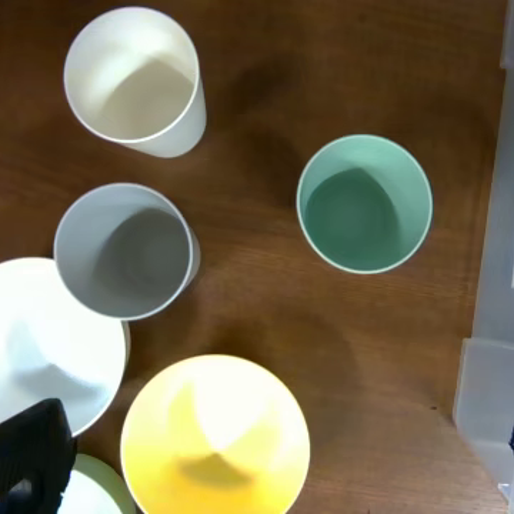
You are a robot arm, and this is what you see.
If one person said the white cup at [130, 73] is left of the green cup at [364, 200] and another said the green cup at [364, 200] is left of the white cup at [130, 73], which claim would be right, the first claim or the second claim?
[A] the second claim
[B] the first claim
Answer: [B] the first claim
Which way, rightward or leftward in the camera's view, must the green cup at [364, 200] be slid to knock into the white cup at [130, 73]?
[A] leftward
[B] rightward
Answer: [A] leftward
